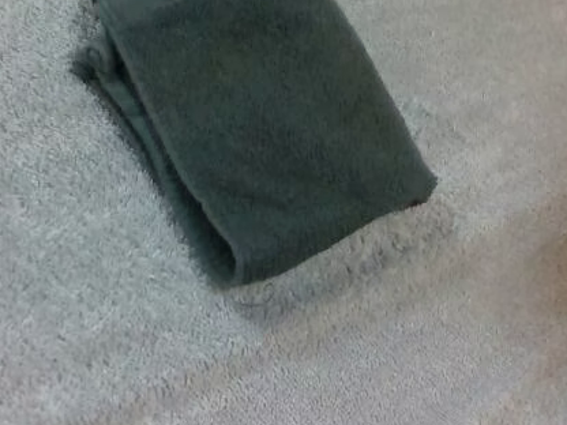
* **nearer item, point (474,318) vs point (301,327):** Point (301,327).
